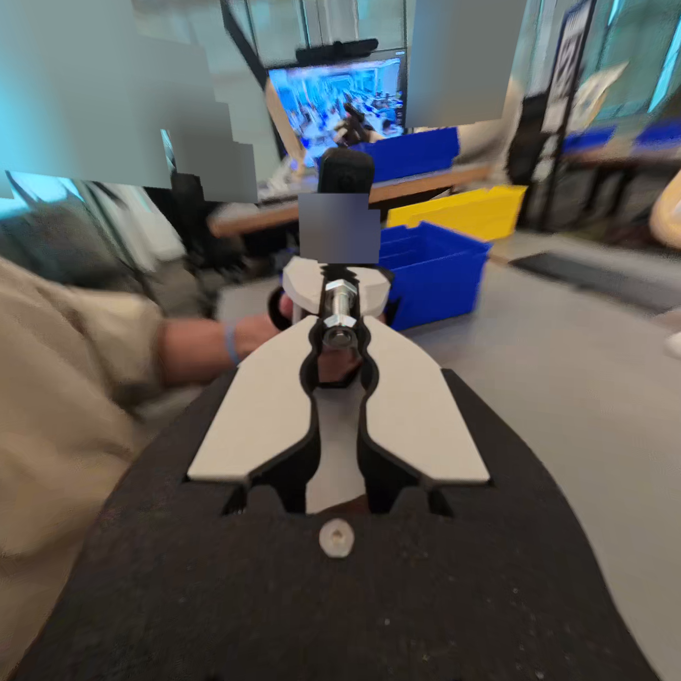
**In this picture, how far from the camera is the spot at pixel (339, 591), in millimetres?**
43 millimetres

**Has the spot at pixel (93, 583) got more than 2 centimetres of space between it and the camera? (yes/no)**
yes

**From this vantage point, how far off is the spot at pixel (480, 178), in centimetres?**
78 centimetres

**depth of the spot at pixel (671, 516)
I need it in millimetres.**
185 millimetres

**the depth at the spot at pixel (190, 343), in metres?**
0.37 metres

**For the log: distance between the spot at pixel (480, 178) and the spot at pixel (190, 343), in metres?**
0.83 metres

